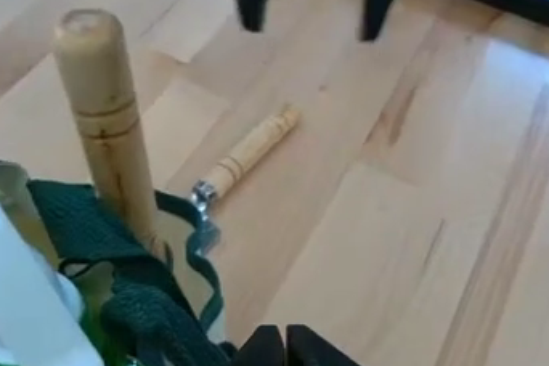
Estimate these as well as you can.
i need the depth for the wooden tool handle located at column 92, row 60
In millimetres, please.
114 mm.
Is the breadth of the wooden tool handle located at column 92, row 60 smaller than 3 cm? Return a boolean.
True
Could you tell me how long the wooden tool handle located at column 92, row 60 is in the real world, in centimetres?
5.7 cm.
